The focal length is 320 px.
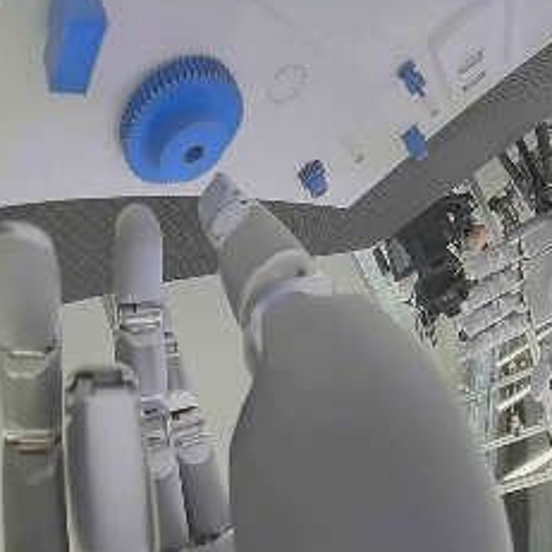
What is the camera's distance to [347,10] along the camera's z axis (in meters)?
0.148

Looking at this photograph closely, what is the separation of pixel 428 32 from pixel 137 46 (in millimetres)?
182

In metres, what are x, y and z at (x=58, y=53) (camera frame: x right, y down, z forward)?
(-0.057, -0.052, 0.071)

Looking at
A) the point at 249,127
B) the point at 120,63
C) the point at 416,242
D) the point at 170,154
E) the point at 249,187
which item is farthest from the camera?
the point at 416,242

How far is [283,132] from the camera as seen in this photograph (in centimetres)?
21.8

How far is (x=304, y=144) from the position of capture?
0.244 meters

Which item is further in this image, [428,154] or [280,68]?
[428,154]

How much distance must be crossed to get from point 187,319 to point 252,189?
3.576ft

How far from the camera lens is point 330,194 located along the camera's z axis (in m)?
0.366

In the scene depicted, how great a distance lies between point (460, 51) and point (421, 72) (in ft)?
0.108

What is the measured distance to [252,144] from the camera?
21.2 cm

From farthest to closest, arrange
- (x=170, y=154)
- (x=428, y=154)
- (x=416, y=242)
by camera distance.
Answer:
1. (x=416, y=242)
2. (x=428, y=154)
3. (x=170, y=154)

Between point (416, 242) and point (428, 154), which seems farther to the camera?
point (416, 242)

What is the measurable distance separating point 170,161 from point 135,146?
0.69 inches

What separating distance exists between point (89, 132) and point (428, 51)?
22.1cm

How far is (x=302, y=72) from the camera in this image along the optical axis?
0.575ft

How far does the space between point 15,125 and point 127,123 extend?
4.8 centimetres

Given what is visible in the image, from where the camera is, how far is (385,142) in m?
0.313

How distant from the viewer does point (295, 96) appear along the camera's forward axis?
0.191 m

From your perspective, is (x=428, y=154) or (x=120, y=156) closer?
(x=120, y=156)

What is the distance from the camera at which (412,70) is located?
0.212 m

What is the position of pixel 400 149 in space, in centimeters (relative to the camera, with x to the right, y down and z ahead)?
(13.9, -11.7, 34.8)

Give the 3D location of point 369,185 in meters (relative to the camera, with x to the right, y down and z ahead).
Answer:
(0.117, -0.093, 0.402)
